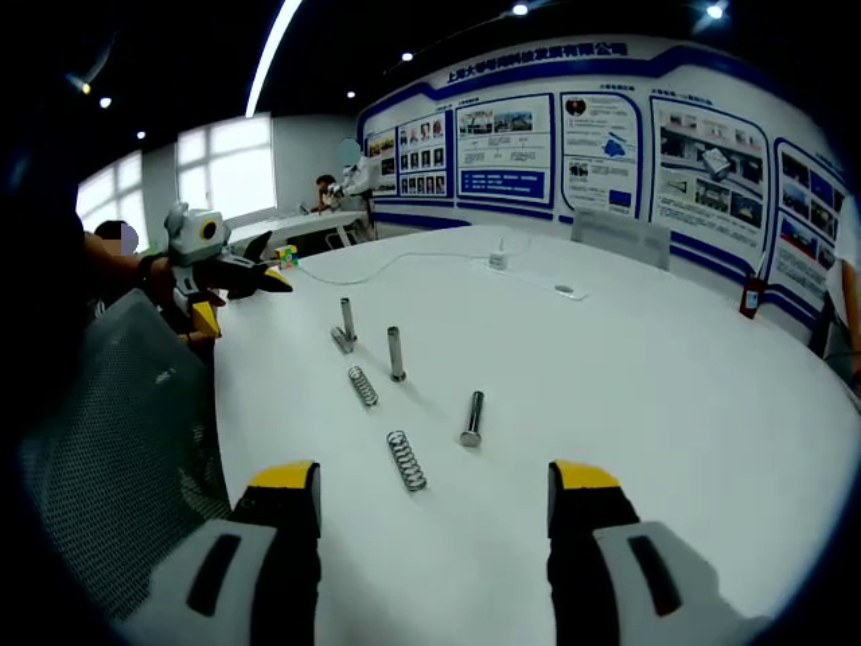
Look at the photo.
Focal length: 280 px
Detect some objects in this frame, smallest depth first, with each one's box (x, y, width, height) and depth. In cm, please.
metal spring: [386, 431, 40, 60]; 19.4 cm
silver metal bolt: [460, 390, 24, 58]; 21.5 cm
metal spring: [348, 366, 30, 40]; 28.2 cm
silver metal bolt: [387, 327, 19, 55]; 29.0 cm
silver metal bolt: [340, 297, 18, 45]; 35.6 cm
white power adapter: [488, 240, 19, 31]; 60.4 cm
colorful puzzle cube: [276, 245, 23, 23]; 71.8 cm
white information board: [560, 93, 80, 124]; 152.3 cm
white information board: [456, 94, 97, 111]; 203.7 cm
white information board: [397, 112, 52, 86]; 288.0 cm
white information board: [367, 129, 30, 67]; 329.2 cm

